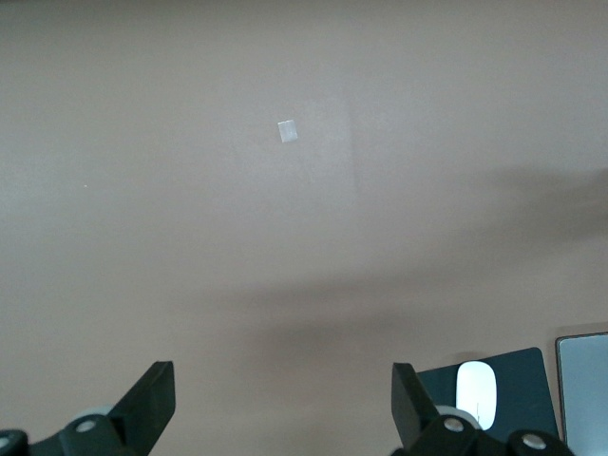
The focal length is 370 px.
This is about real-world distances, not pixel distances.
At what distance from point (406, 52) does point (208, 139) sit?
1.043ft

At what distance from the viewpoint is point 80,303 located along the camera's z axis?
59.0cm

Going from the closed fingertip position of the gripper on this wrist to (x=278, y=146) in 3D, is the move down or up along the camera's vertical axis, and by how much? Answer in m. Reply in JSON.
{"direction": "up", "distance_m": 0.190}

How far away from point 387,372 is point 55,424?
55.6 cm

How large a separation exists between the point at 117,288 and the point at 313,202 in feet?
1.122

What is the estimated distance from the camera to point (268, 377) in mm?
586

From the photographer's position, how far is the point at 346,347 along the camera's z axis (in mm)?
575

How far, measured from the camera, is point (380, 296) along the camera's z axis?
56.6 cm

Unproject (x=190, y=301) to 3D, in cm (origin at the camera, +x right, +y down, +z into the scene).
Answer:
(-18.4, 11.0, 58.1)

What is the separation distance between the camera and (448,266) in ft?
1.826

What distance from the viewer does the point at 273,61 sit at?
21.33 inches

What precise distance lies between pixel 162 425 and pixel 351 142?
0.475 meters

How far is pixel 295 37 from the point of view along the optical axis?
53.7cm

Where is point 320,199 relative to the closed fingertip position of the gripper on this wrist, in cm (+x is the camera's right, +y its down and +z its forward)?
(3.1, -11.2, 39.3)

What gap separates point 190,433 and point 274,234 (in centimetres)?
35.9

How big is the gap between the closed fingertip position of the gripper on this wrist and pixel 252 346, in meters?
0.441

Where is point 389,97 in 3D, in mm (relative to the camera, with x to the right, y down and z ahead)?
(120, -198, 539)

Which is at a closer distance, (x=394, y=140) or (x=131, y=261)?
(x=394, y=140)

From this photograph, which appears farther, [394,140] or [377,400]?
[377,400]

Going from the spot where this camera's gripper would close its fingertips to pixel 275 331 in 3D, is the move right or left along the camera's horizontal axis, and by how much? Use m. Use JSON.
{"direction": "left", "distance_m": 0.038}

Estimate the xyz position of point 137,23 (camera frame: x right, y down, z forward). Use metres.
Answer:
(-0.254, -0.312, 0.546)

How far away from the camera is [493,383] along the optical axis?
550 mm

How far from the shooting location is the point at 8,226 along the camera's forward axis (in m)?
0.584

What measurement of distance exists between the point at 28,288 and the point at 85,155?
0.779 feet
